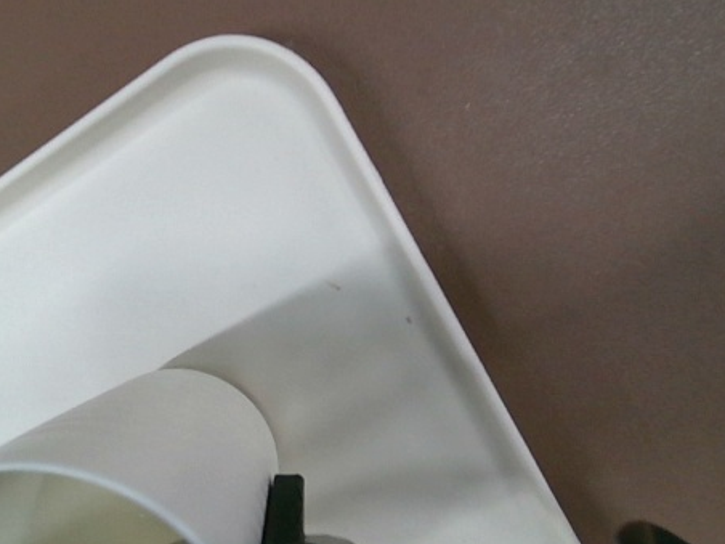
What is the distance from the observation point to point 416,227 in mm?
174

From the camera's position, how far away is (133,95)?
16.8 centimetres

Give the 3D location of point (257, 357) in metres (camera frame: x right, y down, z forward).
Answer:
(-0.031, 0.025, 0.182)

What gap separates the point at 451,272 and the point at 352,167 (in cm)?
4.0

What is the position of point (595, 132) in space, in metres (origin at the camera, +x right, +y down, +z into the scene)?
(0.060, -0.036, 0.165)

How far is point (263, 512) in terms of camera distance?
0.141 meters

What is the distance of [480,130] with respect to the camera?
16.9 centimetres

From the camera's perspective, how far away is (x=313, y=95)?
0.167m

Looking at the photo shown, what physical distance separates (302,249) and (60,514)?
9.8 cm

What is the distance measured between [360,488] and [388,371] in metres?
0.037

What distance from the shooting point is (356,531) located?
184 millimetres

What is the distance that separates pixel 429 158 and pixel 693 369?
8.9 centimetres

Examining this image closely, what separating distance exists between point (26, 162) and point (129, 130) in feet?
0.104

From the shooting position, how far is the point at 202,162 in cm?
17.8

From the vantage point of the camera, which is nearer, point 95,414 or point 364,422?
point 95,414

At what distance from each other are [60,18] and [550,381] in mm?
178

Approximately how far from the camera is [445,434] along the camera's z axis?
6.98 inches

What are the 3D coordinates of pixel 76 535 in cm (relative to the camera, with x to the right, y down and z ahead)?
(-7.8, 7.2, 16.2)

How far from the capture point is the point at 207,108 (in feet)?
0.576

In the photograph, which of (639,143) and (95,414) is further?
(639,143)
